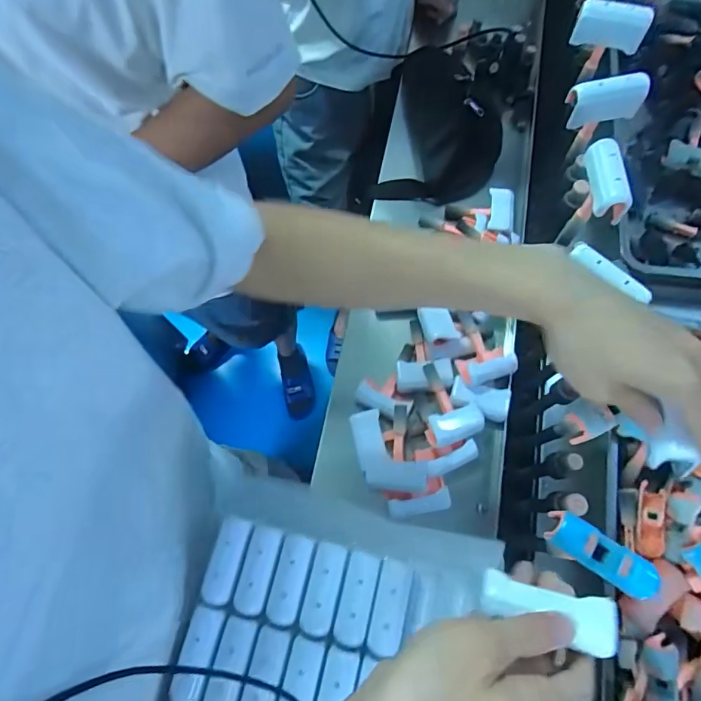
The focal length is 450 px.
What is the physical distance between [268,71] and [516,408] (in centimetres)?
48.7

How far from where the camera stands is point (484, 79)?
833mm

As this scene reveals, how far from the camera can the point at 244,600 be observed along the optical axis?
420 mm

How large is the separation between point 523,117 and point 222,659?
34.67 inches

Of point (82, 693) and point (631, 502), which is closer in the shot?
point (82, 693)

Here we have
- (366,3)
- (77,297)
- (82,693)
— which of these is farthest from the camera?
(366,3)

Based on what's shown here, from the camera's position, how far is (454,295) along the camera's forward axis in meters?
0.316

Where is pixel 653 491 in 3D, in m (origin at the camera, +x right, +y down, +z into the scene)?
(0.383, 0.178, 0.570)

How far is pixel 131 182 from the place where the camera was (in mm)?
249

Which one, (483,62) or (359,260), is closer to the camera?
(359,260)

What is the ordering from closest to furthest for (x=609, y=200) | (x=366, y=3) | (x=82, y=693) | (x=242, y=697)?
(x=82, y=693)
(x=242, y=697)
(x=609, y=200)
(x=366, y=3)

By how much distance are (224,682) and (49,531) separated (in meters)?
0.236

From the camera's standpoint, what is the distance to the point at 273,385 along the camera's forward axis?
5.287 ft

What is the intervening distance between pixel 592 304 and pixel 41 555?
36.4 cm

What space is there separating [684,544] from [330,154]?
0.893 m

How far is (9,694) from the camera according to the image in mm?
250

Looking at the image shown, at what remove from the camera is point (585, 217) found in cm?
50.1

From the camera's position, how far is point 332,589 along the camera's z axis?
0.409m

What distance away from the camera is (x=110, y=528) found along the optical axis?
1.089 ft

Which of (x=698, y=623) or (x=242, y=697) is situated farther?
(x=698, y=623)

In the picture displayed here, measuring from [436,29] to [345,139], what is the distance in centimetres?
26.9

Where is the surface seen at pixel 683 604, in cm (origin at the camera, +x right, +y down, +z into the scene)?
(36.5, 27.9, 49.6)

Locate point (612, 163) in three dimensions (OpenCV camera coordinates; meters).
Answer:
(0.257, -0.184, 0.443)
